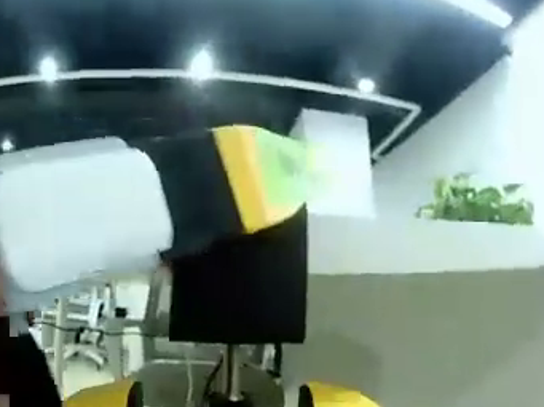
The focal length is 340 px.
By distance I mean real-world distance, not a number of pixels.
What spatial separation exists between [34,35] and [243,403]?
142.67 inches

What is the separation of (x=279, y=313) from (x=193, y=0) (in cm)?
294.2

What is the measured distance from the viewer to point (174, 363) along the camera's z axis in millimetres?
1053

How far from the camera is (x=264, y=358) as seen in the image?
1.302 metres

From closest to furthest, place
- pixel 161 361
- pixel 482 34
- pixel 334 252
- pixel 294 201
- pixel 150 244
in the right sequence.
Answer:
pixel 150 244, pixel 294 201, pixel 334 252, pixel 161 361, pixel 482 34

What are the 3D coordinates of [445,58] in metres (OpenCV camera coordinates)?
(1.775, -1.444, 2.834)

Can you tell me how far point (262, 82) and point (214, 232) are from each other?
3.490 metres

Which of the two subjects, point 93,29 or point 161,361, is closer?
point 161,361

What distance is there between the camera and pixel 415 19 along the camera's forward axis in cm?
247.7

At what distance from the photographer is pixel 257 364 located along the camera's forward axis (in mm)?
1280

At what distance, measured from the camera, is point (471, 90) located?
9.258 ft

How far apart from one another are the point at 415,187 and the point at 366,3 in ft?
7.265

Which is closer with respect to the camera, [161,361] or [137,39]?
[161,361]

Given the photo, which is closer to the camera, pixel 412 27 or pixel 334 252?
pixel 334 252

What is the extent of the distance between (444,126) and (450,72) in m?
0.604

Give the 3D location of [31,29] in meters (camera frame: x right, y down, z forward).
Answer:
(-2.197, -1.726, 2.287)

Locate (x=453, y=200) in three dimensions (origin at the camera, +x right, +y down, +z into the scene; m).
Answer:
(0.536, -0.016, 0.890)

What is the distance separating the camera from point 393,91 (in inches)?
136.65

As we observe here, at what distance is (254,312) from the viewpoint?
0.374 ft

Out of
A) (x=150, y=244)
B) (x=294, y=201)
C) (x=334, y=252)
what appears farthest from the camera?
(x=334, y=252)

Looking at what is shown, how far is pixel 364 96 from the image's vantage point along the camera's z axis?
11.315 feet

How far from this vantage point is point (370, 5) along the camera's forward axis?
2.419m

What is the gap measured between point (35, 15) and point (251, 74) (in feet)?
7.314
